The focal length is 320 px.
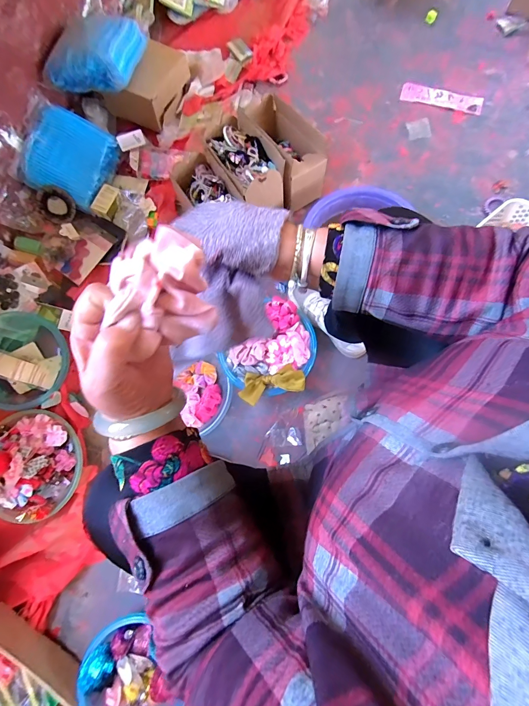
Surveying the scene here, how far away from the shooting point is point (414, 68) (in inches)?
38.32

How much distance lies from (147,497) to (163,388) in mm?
85

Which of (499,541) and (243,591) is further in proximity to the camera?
(243,591)

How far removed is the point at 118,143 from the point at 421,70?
3.034 ft

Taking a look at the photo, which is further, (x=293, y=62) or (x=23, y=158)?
(x=293, y=62)

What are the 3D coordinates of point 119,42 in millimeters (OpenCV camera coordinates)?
(-355, -760, 788)

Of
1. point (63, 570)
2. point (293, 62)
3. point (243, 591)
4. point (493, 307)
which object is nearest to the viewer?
point (243, 591)

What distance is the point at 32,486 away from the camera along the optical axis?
67.3 cm

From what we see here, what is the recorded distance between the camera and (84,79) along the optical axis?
32.21 inches

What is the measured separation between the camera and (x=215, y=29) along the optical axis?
3.455ft

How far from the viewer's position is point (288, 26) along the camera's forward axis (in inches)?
40.54

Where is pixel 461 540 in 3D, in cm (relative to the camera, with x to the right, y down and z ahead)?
(7.8, 7.4, 12.7)

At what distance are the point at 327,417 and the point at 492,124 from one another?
1016mm

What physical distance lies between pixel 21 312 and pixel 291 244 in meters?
0.76

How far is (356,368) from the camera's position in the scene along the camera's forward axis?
0.81 metres

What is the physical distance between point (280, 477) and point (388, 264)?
0.28 m

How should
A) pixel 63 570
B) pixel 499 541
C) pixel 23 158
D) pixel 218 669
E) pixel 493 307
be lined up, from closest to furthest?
pixel 499 541 → pixel 218 669 → pixel 493 307 → pixel 63 570 → pixel 23 158

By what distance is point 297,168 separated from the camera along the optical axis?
76.5cm

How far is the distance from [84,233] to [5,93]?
34.6cm

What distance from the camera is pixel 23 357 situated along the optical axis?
0.79 meters

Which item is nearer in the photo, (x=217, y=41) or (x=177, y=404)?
(x=177, y=404)

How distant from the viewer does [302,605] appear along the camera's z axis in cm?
20.9

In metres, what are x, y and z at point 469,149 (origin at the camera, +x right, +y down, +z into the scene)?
(0.579, -0.577, 0.909)
